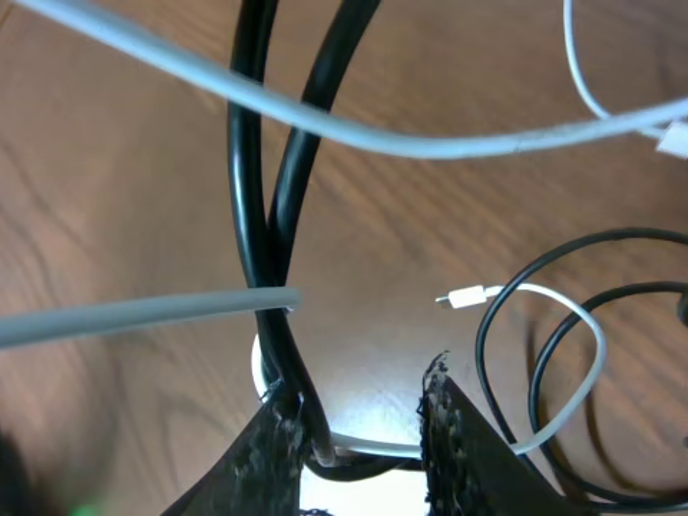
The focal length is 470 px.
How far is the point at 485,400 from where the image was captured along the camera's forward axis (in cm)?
27.1

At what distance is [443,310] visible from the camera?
293mm

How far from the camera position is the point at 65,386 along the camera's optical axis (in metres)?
0.438

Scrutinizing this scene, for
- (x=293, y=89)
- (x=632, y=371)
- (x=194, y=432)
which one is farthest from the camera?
(x=293, y=89)

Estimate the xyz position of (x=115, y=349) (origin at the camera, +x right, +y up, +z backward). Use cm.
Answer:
(-20.3, -8.1, -41.8)

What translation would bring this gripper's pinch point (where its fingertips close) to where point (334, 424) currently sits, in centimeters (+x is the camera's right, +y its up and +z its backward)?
(-0.8, -7.7, -21.6)

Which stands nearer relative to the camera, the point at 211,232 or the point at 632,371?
the point at 632,371

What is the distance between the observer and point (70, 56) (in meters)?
0.548

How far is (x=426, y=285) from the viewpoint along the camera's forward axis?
0.989ft

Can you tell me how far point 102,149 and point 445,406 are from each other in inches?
19.81

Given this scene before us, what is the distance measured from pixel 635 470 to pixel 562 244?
124 millimetres

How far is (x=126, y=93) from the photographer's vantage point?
0.485 metres

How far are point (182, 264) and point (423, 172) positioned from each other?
219 millimetres

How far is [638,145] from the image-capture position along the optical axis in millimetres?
261

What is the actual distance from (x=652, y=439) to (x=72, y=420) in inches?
17.73

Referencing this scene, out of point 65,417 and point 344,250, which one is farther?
point 65,417

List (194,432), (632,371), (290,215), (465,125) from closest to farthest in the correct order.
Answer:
(290,215)
(632,371)
(465,125)
(194,432)

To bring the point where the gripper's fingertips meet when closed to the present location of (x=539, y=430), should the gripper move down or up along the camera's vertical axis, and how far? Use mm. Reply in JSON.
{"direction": "down", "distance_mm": 62}

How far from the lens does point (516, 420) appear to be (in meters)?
0.262

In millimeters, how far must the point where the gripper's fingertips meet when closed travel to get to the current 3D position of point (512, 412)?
201

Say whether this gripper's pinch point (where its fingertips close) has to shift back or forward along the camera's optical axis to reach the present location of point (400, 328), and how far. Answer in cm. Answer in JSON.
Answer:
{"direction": "forward", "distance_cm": 20.8}

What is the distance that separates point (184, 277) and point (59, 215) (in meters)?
0.201

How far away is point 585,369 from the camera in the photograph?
0.824 ft

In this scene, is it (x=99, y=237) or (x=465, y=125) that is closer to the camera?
(x=465, y=125)

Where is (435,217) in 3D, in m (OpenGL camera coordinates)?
(0.061, 0.027, -0.308)

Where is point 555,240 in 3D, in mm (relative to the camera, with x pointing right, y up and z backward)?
(126, 11, -272)

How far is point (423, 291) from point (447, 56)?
169 millimetres
